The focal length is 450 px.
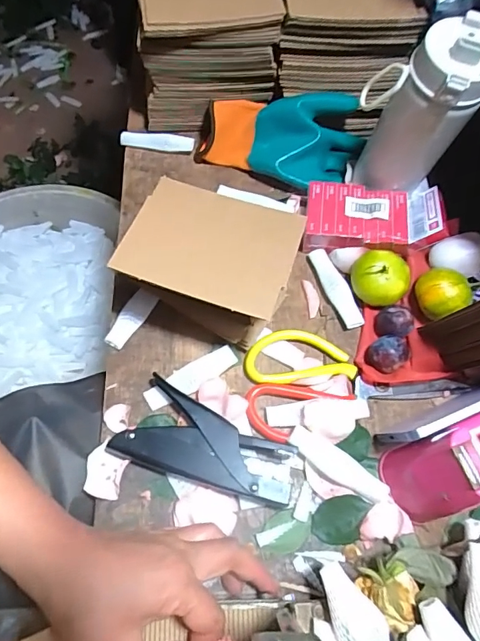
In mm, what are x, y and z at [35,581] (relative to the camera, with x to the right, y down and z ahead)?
(-120, 154, 269)

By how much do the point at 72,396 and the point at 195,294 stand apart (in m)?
0.195

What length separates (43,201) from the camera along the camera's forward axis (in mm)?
1085

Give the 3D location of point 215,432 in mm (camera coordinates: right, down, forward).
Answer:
(-21, 94, 382)

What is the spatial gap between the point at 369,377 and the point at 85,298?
780 millimetres

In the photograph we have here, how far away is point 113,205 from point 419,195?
2.501 feet

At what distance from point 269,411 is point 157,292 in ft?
0.521

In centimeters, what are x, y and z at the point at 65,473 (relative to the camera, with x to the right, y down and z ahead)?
(-15.1, 13.3, 39.4)

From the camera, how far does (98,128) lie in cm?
156.5

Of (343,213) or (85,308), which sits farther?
(85,308)

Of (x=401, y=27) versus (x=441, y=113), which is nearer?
(x=441, y=113)

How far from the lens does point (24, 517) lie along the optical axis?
27.4 cm

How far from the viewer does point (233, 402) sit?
0.407m

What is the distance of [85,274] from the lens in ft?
3.445

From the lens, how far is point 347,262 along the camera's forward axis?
1.510 feet

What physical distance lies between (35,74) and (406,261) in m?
1.939

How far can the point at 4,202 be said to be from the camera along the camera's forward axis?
105.4 centimetres

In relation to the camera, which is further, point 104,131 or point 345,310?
point 104,131

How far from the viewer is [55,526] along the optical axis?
0.282 meters

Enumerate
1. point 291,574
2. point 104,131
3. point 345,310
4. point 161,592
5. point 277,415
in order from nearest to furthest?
point 161,592 → point 291,574 → point 277,415 → point 345,310 → point 104,131

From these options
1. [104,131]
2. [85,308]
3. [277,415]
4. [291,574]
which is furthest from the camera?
[104,131]

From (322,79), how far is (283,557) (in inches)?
18.42

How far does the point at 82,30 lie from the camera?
1.897m
